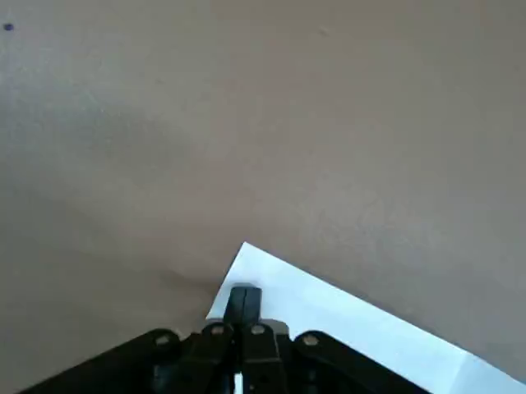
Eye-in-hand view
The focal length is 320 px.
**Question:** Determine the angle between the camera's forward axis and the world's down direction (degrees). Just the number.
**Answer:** 10

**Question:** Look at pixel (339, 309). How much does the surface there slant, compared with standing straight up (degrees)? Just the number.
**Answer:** 90

